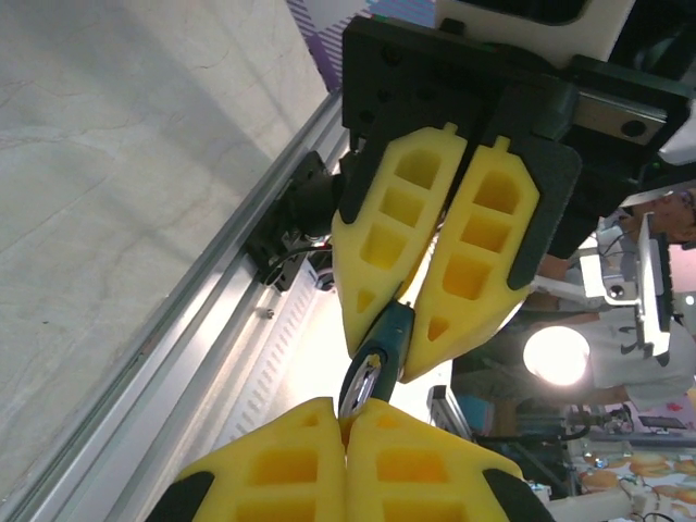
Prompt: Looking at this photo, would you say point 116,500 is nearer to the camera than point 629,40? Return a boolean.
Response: false

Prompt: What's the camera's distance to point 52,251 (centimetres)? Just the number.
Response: 25.7

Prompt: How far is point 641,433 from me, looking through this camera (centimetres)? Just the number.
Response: 284.6

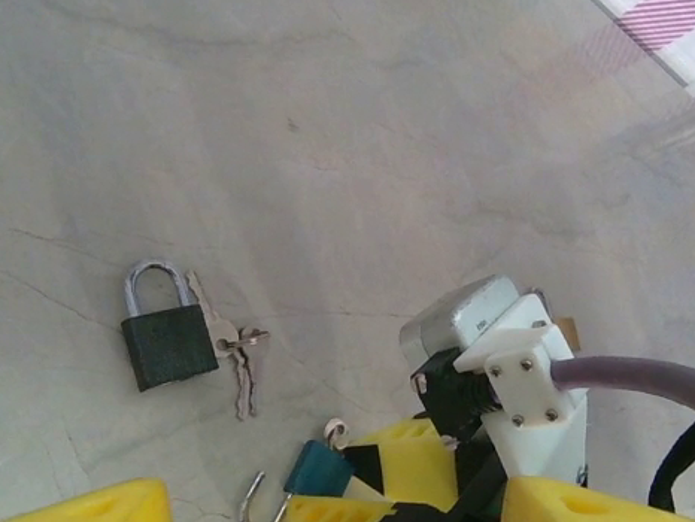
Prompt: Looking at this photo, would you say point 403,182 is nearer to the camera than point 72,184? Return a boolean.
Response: false

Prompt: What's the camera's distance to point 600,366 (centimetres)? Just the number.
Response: 12.7

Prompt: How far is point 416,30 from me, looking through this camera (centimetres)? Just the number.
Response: 42.1

